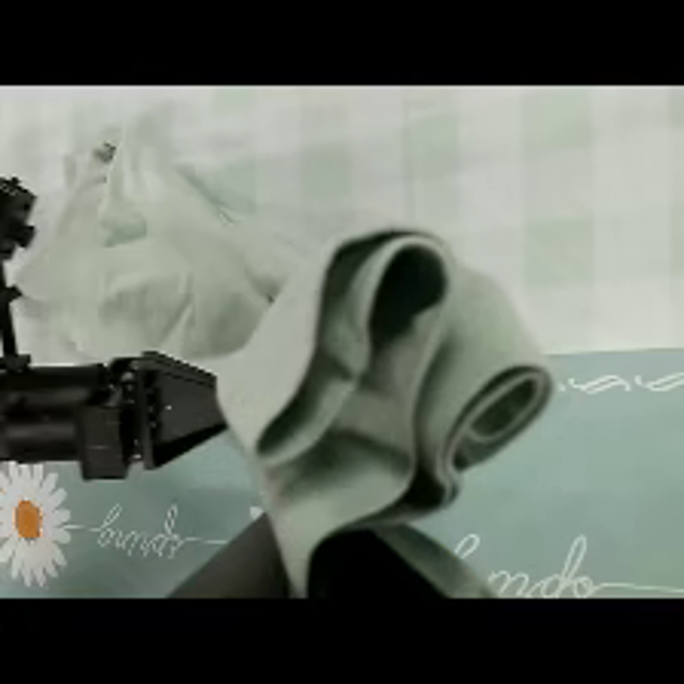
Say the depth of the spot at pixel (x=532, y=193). 424 millimetres
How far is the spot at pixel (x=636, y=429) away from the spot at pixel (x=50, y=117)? 553 millimetres
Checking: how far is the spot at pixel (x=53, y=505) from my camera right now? 650 millimetres
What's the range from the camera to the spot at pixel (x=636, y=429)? 394 millimetres
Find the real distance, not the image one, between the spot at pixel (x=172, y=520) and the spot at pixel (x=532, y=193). 367 millimetres
